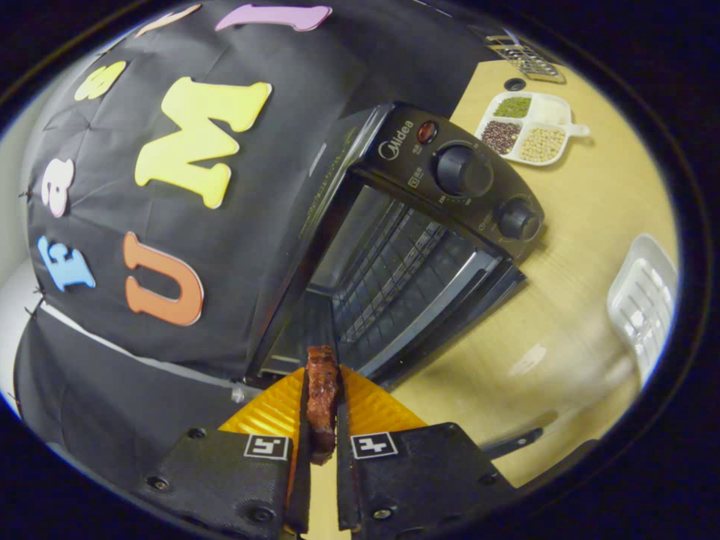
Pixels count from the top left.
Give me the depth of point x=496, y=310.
22.1 centimetres
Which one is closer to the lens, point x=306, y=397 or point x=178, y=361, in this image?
Point x=306, y=397
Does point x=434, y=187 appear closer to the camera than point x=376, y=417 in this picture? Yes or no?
No
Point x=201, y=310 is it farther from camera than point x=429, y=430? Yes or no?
Yes
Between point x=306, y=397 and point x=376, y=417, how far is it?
3.6 centimetres
